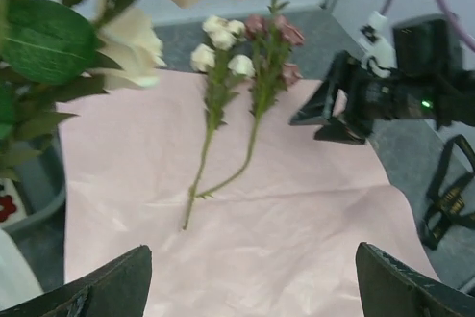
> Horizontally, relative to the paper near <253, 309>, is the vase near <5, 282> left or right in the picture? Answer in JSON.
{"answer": "left"}
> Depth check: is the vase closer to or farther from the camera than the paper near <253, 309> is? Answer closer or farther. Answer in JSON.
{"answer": "closer"}
